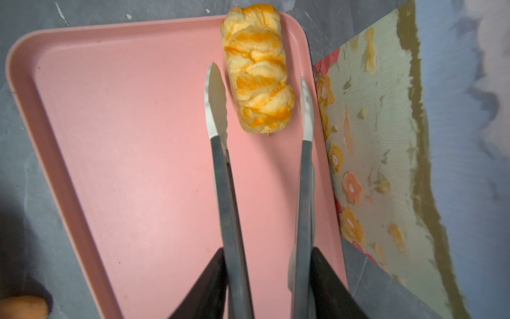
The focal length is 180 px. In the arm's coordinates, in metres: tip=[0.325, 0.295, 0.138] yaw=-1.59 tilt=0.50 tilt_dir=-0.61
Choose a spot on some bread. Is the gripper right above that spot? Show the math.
Bread: pixel (250, 29)
Where the gripper would land: (234, 193)
Offset right in the image ≈ 0.009 m
Offset up in the image ≈ 0.149 m
Image right, in the arm's axes = (cos(yaw), sin(yaw)) = (cos(-1.59), sin(-1.59)) = (-0.019, -1.000)
Image up, in the arm's axes = (-sin(yaw), cos(yaw)) = (1.000, -0.019)
Move = offset right * image right + offset up * image up = 0.009 * (-0.019, -1.000) + 0.149 * (1.000, -0.019) = (0.149, -0.012) m
Target = tip + move = (0.325, 0.295) + (0.149, -0.012) = (0.474, 0.283) m
Length of the move = sqrt(0.149^2 + (-0.012)^2) = 0.149 m
Lined up (within 0.02 m)? 0.149 >= 0.02, so no
